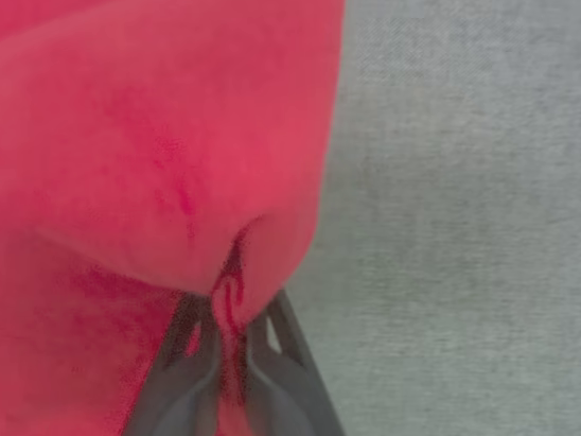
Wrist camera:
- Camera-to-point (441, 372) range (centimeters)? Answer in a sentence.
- It's 17.4 cm away.
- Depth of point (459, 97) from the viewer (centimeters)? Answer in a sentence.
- Point (459, 97) sits about 17.9 cm away.
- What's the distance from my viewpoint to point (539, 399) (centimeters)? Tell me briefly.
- Roughly 17.8 cm from the viewpoint.
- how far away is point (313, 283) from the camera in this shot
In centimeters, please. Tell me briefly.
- Looks like 17.0 cm.
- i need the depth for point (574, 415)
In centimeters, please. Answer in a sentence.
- It's roughly 17.9 cm from the lens.
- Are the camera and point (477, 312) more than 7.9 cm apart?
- yes
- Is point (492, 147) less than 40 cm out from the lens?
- yes
